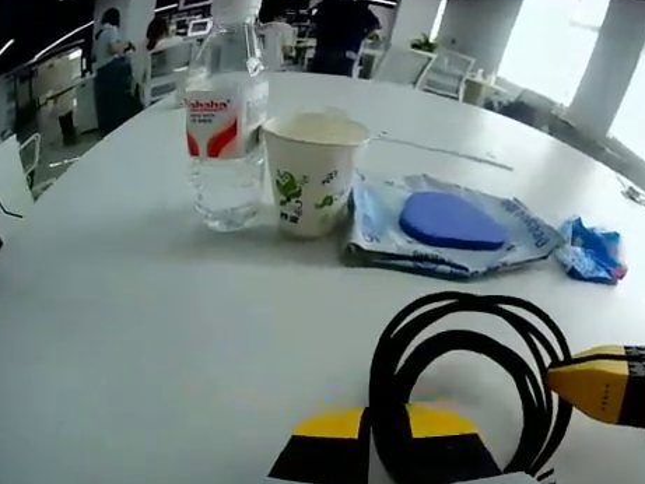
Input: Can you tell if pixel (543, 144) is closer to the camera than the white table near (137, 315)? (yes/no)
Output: No
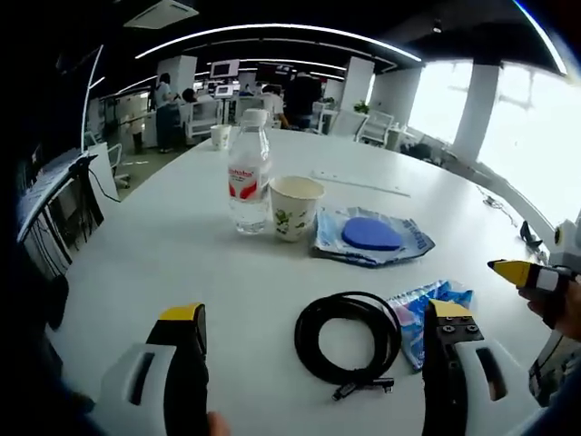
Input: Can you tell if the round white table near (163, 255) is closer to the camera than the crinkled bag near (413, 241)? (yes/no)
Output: Yes
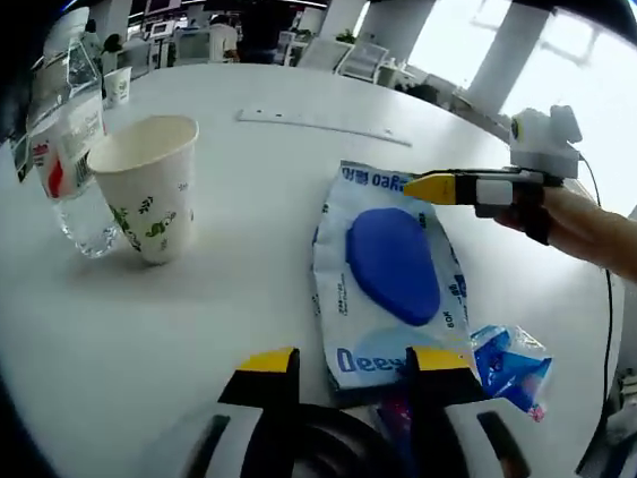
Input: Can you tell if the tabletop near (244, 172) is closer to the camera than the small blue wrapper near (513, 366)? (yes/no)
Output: No
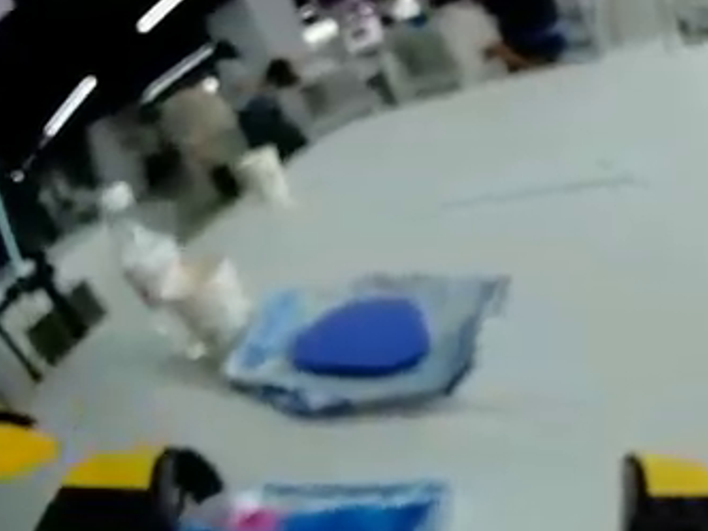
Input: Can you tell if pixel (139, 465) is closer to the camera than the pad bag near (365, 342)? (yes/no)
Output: Yes
